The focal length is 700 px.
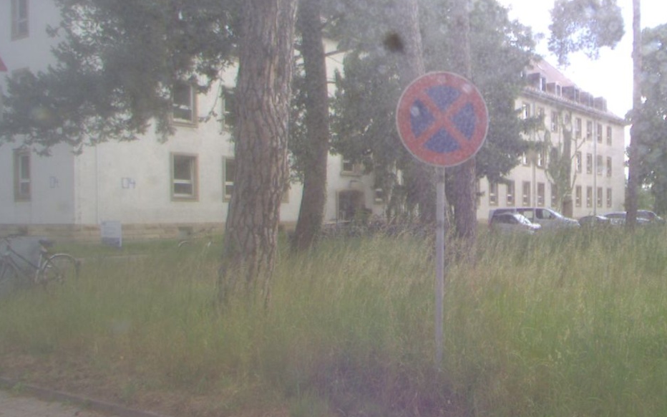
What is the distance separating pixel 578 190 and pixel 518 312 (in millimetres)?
70056

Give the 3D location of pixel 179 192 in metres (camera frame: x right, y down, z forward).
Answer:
(-7.16, -0.72, 36.03)

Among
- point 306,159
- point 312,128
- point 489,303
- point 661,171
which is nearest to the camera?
point 489,303

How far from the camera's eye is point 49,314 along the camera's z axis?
875cm

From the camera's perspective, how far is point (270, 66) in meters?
7.41

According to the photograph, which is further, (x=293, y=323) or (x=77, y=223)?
(x=77, y=223)

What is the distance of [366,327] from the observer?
16.3 feet

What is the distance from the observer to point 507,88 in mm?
27279

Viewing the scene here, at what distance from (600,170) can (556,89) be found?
12.5 m

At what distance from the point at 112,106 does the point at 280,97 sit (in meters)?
9.96

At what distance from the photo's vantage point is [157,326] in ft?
21.6

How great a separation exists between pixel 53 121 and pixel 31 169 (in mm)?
20971

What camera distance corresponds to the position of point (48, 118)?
1820 cm

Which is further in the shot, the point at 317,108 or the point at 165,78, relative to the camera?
the point at 317,108

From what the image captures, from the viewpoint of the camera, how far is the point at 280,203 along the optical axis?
7.49m

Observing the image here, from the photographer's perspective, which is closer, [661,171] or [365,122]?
[365,122]

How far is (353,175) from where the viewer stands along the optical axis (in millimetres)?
44638

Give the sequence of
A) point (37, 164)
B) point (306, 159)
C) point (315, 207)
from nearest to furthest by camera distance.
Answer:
point (306, 159) < point (315, 207) < point (37, 164)

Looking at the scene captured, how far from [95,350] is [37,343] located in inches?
35.0

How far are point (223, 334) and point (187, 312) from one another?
1227mm

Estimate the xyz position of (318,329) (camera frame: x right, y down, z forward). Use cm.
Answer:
(-10, 88, 544)

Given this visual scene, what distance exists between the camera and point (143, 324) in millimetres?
6918

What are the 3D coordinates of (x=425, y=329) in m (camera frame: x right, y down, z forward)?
(0.76, 0.96, 5.70)
